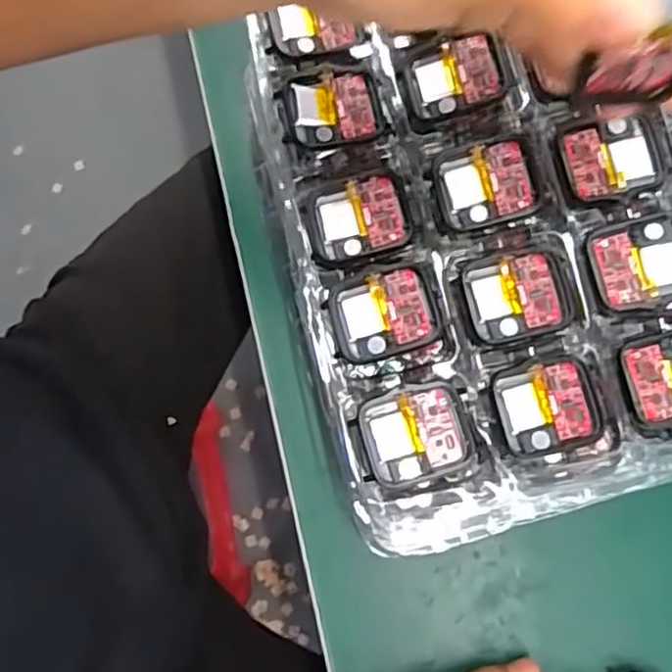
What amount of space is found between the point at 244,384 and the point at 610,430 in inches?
34.33

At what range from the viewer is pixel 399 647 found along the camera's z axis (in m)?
0.35

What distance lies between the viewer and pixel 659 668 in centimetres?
33.8

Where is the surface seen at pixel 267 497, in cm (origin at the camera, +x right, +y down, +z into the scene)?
(-10.5, 24.8, 107.6)

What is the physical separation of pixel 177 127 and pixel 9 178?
0.30 metres

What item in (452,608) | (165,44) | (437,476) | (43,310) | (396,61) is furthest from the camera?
(165,44)

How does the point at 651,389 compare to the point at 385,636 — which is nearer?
the point at 651,389

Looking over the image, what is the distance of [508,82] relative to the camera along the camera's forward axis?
0.31 m

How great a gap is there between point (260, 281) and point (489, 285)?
0.15 meters

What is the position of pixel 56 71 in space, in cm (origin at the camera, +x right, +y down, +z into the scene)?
(-45.5, -43.1, 113.8)

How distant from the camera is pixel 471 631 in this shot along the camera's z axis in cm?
35.2

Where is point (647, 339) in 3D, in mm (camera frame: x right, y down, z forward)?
(130, 1, 292)

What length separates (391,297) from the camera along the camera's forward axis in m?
0.29

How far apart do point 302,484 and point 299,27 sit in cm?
22.5

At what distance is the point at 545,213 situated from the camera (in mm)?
295

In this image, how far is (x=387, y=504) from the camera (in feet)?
0.91

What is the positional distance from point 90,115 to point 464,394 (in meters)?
1.06

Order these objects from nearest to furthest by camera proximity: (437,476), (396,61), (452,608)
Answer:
(437,476)
(396,61)
(452,608)

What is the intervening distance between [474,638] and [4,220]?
108.1 cm

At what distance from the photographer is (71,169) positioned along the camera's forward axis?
116.9cm

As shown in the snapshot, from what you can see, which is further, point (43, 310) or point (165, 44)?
point (165, 44)

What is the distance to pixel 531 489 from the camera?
302 millimetres

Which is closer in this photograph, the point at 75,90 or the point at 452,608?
the point at 452,608
